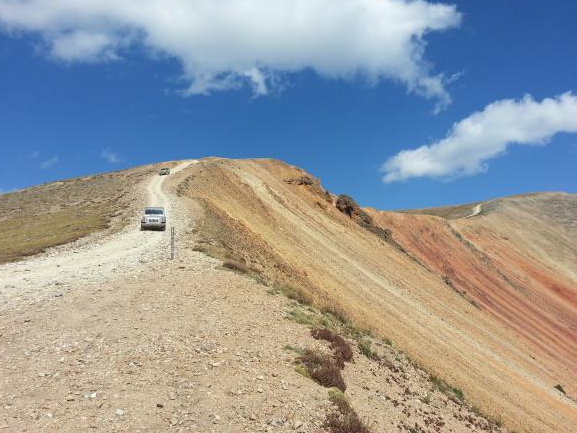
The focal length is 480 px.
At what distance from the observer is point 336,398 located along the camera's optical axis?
11904mm

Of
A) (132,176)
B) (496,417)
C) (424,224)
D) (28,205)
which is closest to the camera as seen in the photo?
(496,417)

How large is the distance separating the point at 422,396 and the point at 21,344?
1270 cm

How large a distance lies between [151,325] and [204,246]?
32.1 ft

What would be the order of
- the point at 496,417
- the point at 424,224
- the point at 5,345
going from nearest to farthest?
the point at 5,345, the point at 496,417, the point at 424,224

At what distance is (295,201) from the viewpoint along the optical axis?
57970 millimetres

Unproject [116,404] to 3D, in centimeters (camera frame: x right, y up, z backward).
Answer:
(-375, -410, -1037)

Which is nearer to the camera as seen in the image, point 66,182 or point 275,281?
point 275,281

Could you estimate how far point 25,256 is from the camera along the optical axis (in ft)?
80.0

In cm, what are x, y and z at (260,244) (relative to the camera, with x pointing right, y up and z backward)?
(-181, -181, -3073)

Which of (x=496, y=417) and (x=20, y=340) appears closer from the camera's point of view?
(x=20, y=340)

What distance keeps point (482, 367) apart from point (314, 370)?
73.3 ft

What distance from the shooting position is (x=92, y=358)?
1240 cm

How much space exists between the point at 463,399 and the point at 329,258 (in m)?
21.1

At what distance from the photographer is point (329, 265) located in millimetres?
38145

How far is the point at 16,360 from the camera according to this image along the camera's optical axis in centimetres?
1210

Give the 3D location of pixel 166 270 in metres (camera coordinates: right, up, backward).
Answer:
(-5.25, -2.33, -20.48)

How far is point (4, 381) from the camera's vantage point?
36.1ft

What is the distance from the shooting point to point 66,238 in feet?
93.0

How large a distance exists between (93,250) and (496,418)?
834 inches

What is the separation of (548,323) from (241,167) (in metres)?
44.7

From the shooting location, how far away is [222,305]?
16935mm
